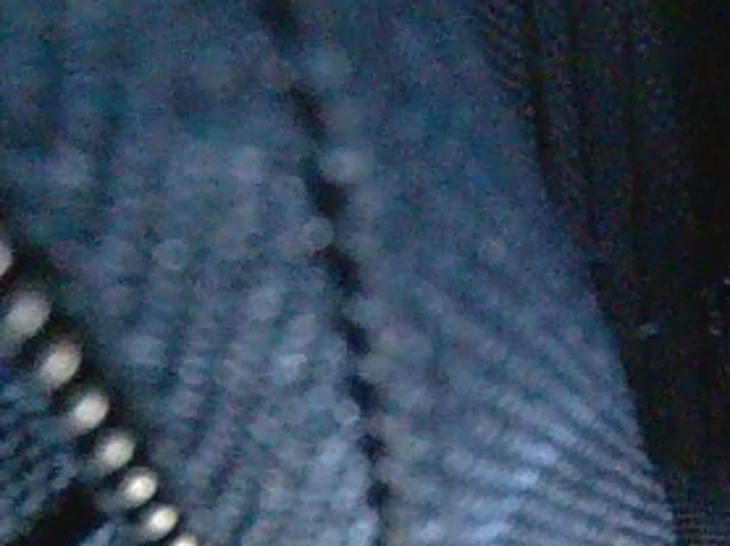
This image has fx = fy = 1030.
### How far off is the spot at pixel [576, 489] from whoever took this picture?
70 mm

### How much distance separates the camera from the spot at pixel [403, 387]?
61 mm

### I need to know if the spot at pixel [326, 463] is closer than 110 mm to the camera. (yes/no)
yes

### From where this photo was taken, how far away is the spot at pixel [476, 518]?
66 mm

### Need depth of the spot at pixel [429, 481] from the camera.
63 mm

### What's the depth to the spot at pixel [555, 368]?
67 mm

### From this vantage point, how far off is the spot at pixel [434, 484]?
63 mm

